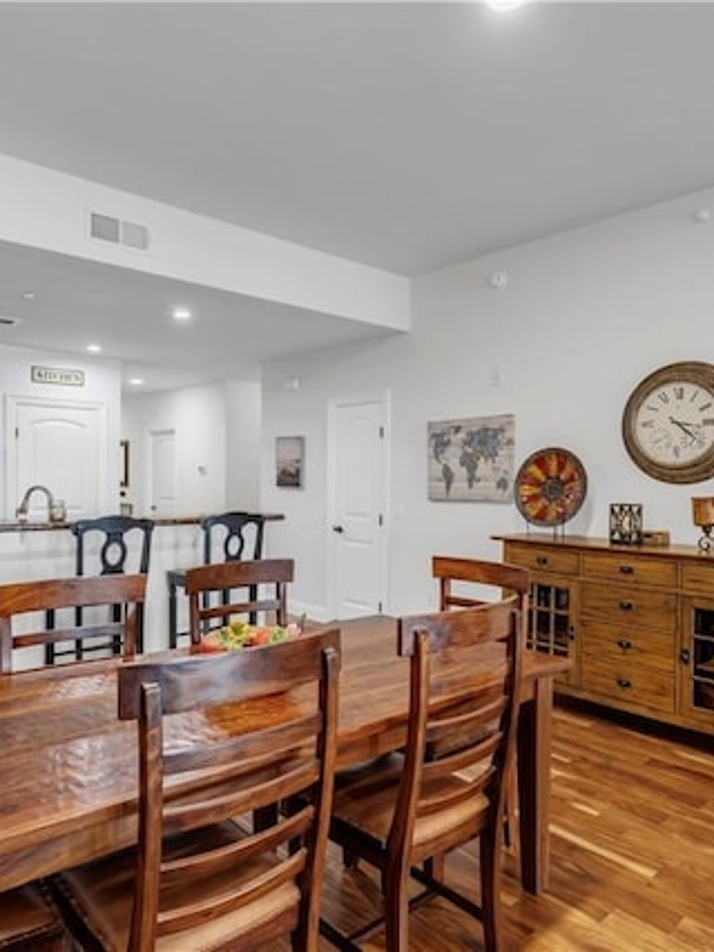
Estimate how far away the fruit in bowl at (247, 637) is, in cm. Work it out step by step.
Edges: (195, 645), (301, 629)
Physical size ~ 31.4 cm
Size in the image = sqrt((301 - 195)**2 + (645 - 629)**2) = 107 px
Focal length ~ 680 px
Depth = focal length * physical size / size in the image = 680 * 31.4 / 107 = 199.6 cm
